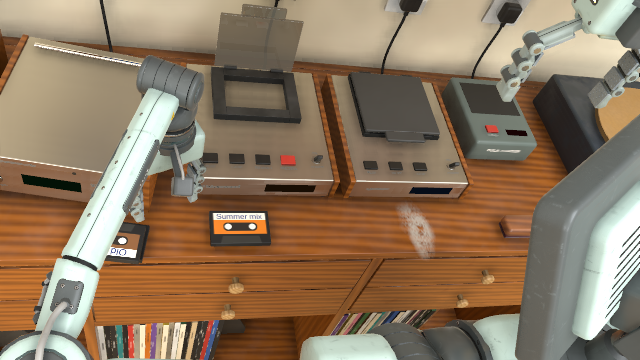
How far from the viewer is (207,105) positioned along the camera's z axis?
3.369ft

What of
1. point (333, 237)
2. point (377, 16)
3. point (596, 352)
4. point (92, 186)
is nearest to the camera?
point (596, 352)

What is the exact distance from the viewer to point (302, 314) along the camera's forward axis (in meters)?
1.180

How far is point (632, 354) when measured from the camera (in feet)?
1.813

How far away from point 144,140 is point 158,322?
602mm

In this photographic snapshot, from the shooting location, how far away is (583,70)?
1.428m

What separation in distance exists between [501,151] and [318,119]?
40.1cm

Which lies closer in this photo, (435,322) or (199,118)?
(199,118)

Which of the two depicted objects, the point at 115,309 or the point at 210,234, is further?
the point at 115,309

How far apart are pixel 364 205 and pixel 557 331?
0.581m

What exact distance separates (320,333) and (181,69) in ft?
2.745

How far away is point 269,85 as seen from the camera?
1.097 metres

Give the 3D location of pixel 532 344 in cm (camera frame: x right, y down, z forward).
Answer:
(19.0, 14.7, 50.5)

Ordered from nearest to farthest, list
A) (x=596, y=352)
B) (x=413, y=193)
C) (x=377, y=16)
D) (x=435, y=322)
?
(x=596, y=352) < (x=413, y=193) < (x=377, y=16) < (x=435, y=322)

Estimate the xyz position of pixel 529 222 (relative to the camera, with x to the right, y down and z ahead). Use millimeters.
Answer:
(405, 82, 1094)

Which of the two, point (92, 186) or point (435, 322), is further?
point (435, 322)

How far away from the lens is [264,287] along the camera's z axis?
103.6cm

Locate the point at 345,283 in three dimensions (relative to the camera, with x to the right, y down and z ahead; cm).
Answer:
(4.9, 19.7, 107.8)

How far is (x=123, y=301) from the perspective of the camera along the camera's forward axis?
39.12 inches

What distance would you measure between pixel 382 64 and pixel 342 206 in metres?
0.394

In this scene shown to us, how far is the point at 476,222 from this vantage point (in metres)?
1.100

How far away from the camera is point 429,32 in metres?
1.244

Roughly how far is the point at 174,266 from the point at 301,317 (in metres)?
0.624
